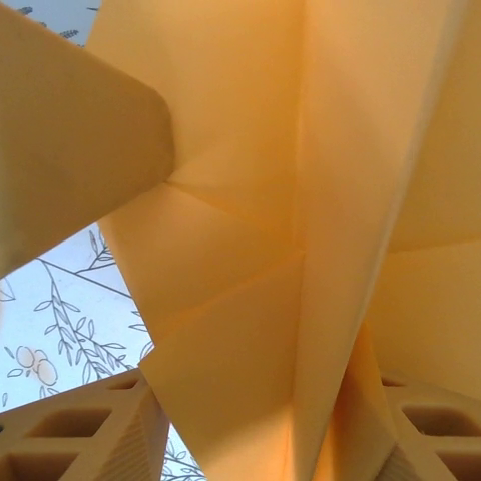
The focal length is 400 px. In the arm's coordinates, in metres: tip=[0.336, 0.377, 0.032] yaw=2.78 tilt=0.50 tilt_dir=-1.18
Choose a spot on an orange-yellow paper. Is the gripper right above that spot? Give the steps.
Orange-yellow paper: pixel (311, 105)
Going straight down, the gripper lands at: (255, 383)
Gap right in the picture: about 0.014 m
Gap up in the picture: about 0.062 m
Picture right, in the arm's axes = (cos(yaw), sin(yaw)) = (cos(2.78), sin(2.78)) = (-0.935, 0.354)
Picture up, in the arm's axes = (-sin(yaw), cos(yaw)) = (-0.354, -0.935)
Move = gap right * picture right + gap up * picture up = 0.014 * (-0.935, 0.354) + 0.062 * (-0.354, -0.935) = (-0.035, -0.053) m
New position = tip + move = (0.336, 0.377) + (-0.035, -0.053) = (0.301, 0.324) m
Distance to move = sqrt((-0.035)^2 + (-0.053)^2) = 0.064 m
Lined up (within 0.02 m)? 0.064 >= 0.02, so no
